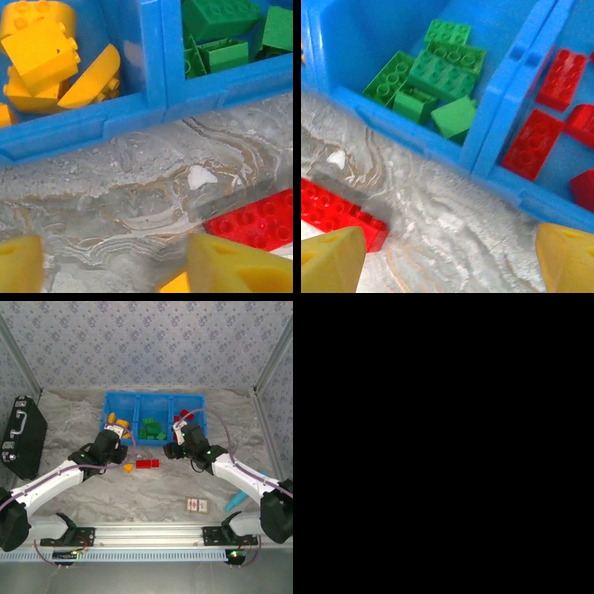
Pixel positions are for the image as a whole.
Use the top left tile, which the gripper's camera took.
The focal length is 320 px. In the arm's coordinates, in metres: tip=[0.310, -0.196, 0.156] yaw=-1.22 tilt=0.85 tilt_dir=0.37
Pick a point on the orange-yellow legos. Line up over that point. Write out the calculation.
Orange-yellow legos: at (36, 50)
Going straight down, the gripper lands at: (117, 261)
Gap right in the picture: about -0.051 m
Gap up in the picture: about 0.127 m
Picture right, in the arm's axes = (cos(yaw), sin(yaw)) = (cos(-1.22), sin(-1.22)) = (0.344, -0.939)
Picture up, in the arm's axes = (-sin(yaw), cos(yaw)) = (0.939, 0.344)
Move = gap right * picture right + gap up * picture up = -0.051 * (0.344, -0.939) + 0.127 * (0.939, 0.344) = (0.102, 0.092) m
Goal = tip + move = (0.310, -0.196) + (0.102, 0.092) = (0.412, -0.104) m
Length of the move = sqrt(0.102^2 + 0.092^2) = 0.137 m
Lined up before moving (within 0.02 m)? 0.137 >= 0.02, so no
